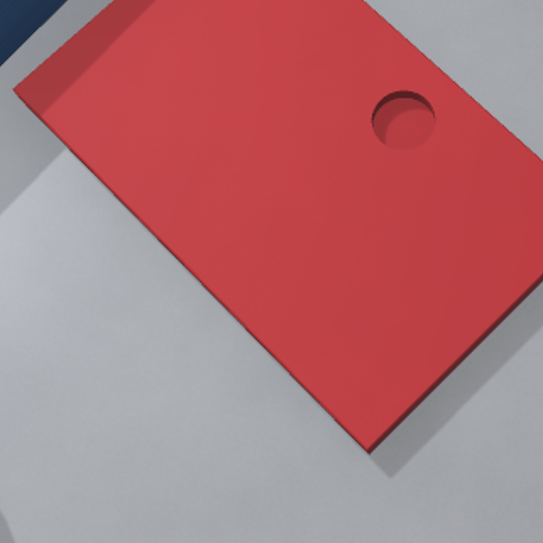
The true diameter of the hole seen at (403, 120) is 0.018 m.
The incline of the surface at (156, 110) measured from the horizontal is 0 deg.
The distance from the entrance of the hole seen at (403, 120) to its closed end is 0.005 m.
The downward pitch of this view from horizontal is 73 deg.
